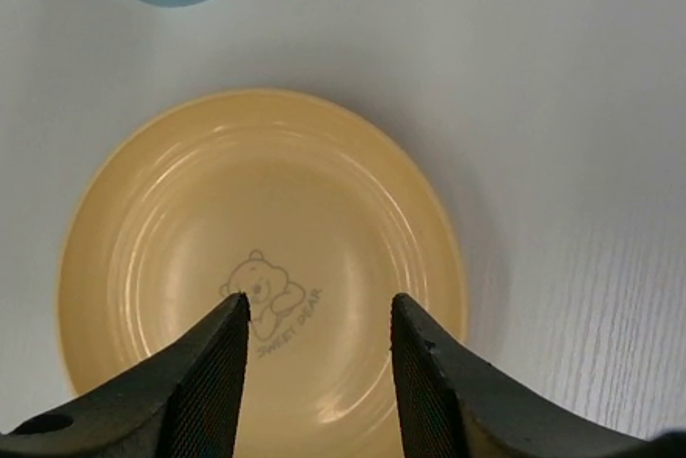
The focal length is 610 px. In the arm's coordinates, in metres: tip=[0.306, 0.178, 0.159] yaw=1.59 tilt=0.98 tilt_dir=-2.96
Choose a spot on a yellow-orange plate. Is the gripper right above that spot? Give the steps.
Yellow-orange plate: pixel (271, 195)
Where the gripper would land: (390, 290)
Offset right in the image ~ -0.057 m
Offset up in the image ~ 0.046 m
Image right, in the arm's axes = (cos(yaw), sin(yaw)) = (cos(1.59), sin(1.59)) = (-0.019, 1.000)
Image up, in the arm's axes = (-sin(yaw), cos(yaw)) = (-1.000, -0.019)
Move = offset right * image right + offset up * image up = -0.057 * (-0.019, 1.000) + 0.046 * (-1.000, -0.019) = (-0.045, -0.058) m
Target = tip + move = (0.306, 0.178) + (-0.045, -0.058) = (0.261, 0.120) m
Distance to move = sqrt((-0.045)**2 + (-0.058)**2) = 0.073 m
Lined up (within 0.02 m)? 0.073 >= 0.02, so no
